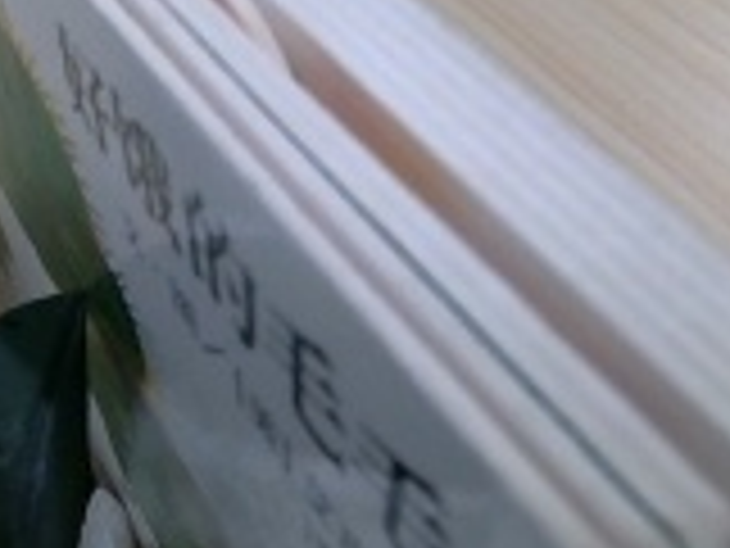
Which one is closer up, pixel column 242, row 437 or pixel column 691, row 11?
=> pixel column 242, row 437
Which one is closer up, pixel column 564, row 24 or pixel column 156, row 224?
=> pixel column 156, row 224
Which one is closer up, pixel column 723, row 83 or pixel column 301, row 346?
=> pixel column 301, row 346
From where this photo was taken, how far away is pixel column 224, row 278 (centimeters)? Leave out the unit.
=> 6.9
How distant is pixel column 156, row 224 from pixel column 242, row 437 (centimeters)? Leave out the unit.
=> 1.9
